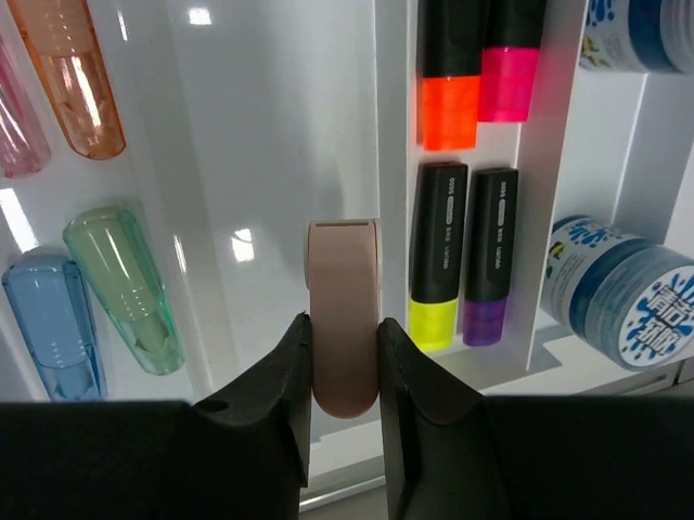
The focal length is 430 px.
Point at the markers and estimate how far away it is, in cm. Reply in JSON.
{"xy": [437, 255], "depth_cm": 22.1}
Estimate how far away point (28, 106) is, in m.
0.15
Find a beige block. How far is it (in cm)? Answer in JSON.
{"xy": [344, 276], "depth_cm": 13.5}
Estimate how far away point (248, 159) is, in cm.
18.7
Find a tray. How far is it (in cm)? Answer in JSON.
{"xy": [271, 130], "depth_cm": 18.4}
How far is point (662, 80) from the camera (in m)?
0.23
